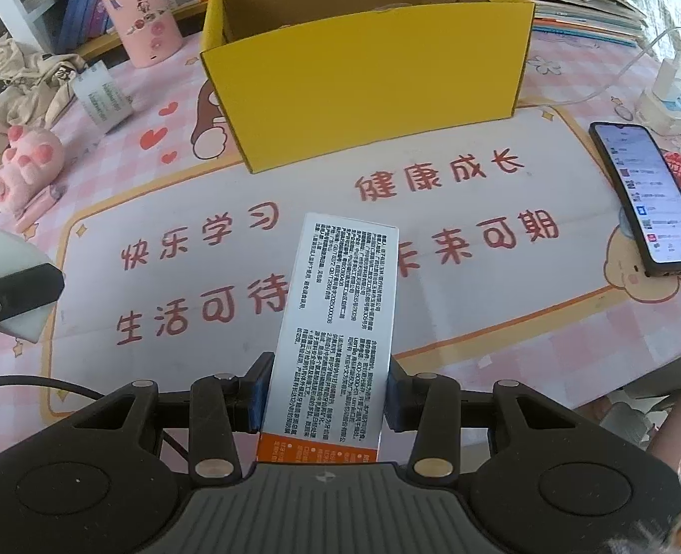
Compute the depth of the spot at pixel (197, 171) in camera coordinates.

About 30.2 cm

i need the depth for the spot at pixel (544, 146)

About 27.6 cm

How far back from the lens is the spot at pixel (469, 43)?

About 21.7 cm

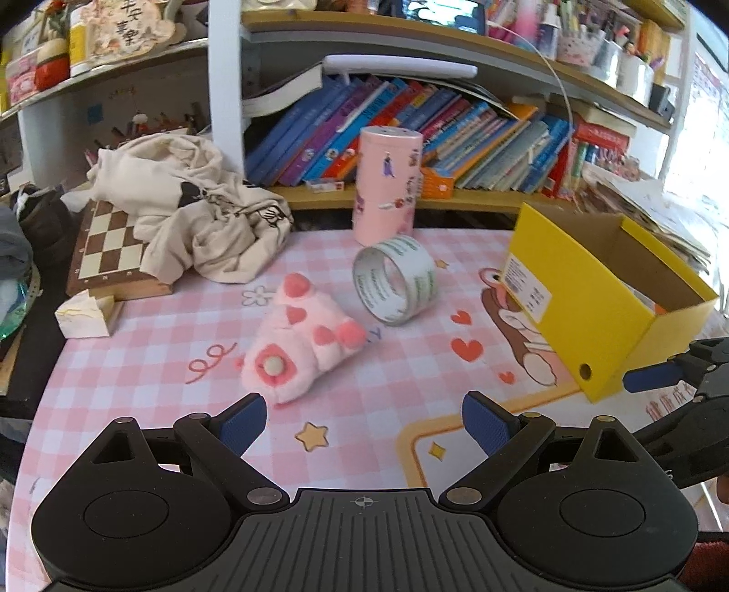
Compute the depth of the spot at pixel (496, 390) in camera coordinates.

About 29.6 cm

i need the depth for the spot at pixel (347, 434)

About 25.5 cm

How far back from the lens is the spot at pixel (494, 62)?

About 46.2 cm

